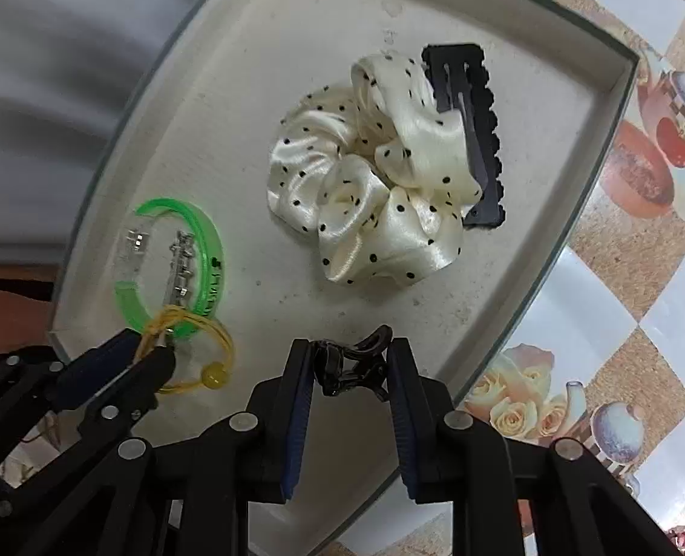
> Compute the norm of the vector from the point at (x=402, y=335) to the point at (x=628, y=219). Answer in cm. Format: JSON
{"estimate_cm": 11.8}
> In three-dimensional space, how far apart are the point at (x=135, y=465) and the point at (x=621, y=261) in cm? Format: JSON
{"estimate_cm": 18.8}
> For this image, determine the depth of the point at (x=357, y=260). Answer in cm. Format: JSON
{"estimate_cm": 11.5}
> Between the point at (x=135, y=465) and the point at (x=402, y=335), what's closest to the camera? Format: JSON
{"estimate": "point at (x=135, y=465)"}
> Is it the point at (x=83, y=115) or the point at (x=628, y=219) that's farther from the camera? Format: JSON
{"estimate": "point at (x=83, y=115)"}
